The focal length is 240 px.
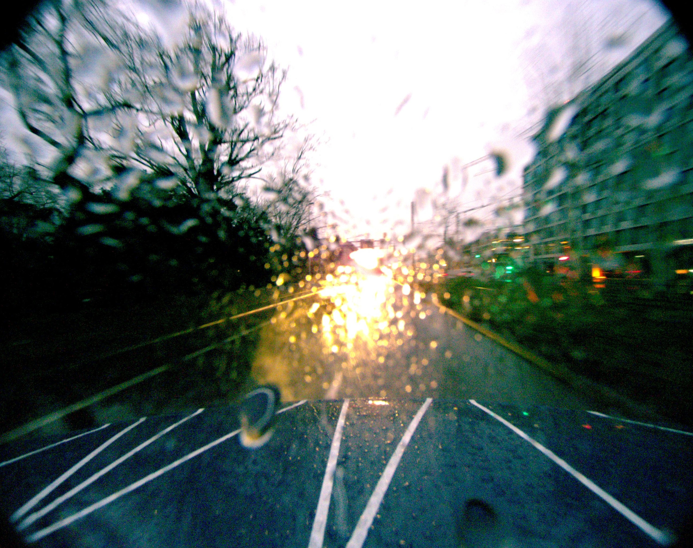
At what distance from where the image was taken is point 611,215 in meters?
37.9

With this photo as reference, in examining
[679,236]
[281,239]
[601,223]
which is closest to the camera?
[281,239]

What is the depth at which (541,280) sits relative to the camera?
23.1 metres

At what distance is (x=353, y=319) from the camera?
1200 centimetres

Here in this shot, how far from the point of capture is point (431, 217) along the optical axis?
621 inches

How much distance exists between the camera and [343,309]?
38.1 ft

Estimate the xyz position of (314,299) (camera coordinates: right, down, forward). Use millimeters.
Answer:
(-3302, 2277, 23918)

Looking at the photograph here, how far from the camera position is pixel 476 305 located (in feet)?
33.2

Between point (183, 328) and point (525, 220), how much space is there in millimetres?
78515

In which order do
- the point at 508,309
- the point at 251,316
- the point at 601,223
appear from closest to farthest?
1. the point at 508,309
2. the point at 251,316
3. the point at 601,223

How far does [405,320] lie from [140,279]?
28.4 ft

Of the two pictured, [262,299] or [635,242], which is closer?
[262,299]

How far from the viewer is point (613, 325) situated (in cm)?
614

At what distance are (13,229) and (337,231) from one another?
1344 inches

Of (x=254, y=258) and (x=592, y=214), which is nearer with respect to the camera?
(x=254, y=258)

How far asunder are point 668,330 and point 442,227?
33.2 feet

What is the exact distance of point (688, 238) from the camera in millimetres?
28458

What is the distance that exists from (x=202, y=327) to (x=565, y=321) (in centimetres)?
1111

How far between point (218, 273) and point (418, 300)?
1046 centimetres

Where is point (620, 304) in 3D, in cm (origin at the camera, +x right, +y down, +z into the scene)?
(1055, 109, 941)

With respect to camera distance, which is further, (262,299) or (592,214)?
(592,214)

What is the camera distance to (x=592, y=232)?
41618 millimetres

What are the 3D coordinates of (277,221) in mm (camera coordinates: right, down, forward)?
(-6588, -5160, 22717)
